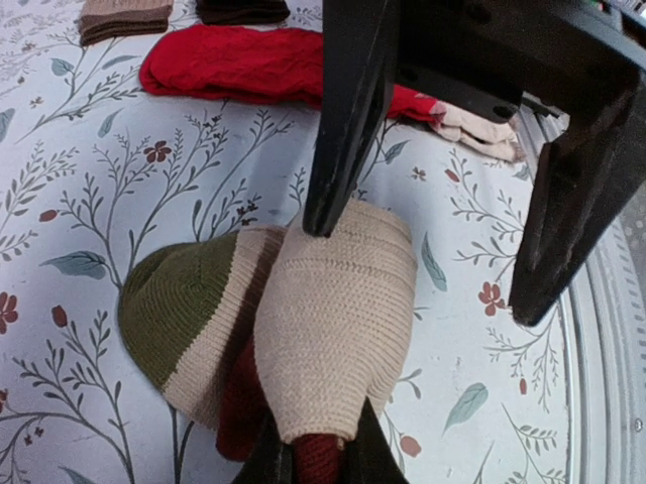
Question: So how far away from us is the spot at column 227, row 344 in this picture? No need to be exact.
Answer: About 10 centimetres.

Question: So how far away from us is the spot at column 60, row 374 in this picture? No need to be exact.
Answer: About 10 centimetres.

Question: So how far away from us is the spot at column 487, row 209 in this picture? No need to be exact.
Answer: About 19 centimetres.

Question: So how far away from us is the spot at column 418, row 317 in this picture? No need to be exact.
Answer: About 15 centimetres.

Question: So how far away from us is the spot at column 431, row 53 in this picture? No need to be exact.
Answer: About 10 centimetres.

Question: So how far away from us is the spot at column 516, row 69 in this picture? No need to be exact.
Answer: About 9 centimetres.

